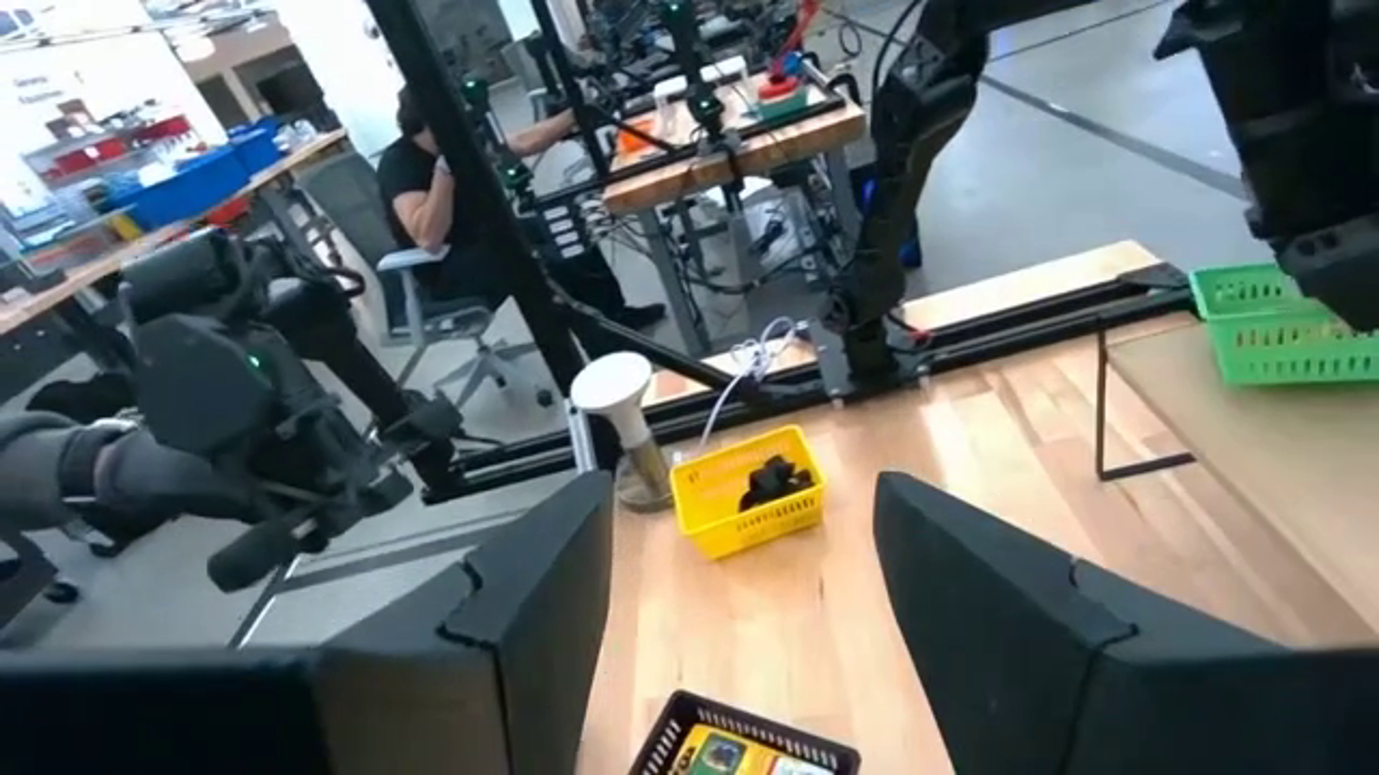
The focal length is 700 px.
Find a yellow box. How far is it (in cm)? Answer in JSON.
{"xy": [725, 530], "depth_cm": 70.5}
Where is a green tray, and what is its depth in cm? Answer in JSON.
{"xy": [1285, 343], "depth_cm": 46.1}
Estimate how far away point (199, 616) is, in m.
2.412
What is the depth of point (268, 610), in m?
2.321
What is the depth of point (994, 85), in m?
4.353
